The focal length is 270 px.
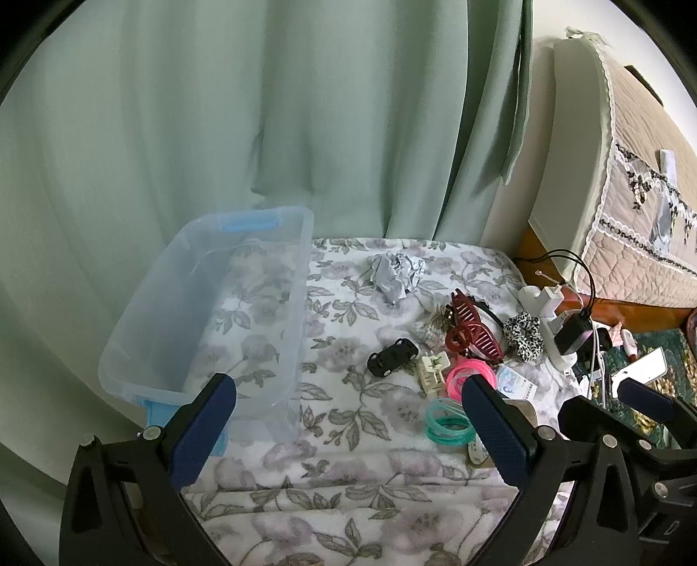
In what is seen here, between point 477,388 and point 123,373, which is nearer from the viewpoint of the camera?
point 477,388

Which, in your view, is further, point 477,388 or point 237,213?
point 237,213

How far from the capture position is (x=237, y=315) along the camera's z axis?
0.44 metres

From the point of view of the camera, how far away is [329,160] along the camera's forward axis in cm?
43.2

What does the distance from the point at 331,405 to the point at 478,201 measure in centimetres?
48.6

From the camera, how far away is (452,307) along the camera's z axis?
377mm

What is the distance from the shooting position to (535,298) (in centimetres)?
41.9

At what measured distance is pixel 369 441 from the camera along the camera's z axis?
289mm

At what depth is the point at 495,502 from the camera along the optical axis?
18.2 cm

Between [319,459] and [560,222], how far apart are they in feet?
1.81

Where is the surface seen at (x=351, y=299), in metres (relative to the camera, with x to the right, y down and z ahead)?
(0.007, 0.000, 0.463)

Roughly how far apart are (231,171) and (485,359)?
533 mm

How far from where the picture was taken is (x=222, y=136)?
0.36 meters

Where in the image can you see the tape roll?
(521, 409)

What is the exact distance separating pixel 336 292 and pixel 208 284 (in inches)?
9.01

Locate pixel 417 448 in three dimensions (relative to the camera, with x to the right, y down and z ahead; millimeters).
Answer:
(84, 179, 280)

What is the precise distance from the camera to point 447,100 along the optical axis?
32.2 centimetres

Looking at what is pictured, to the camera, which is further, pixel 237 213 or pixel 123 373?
pixel 237 213
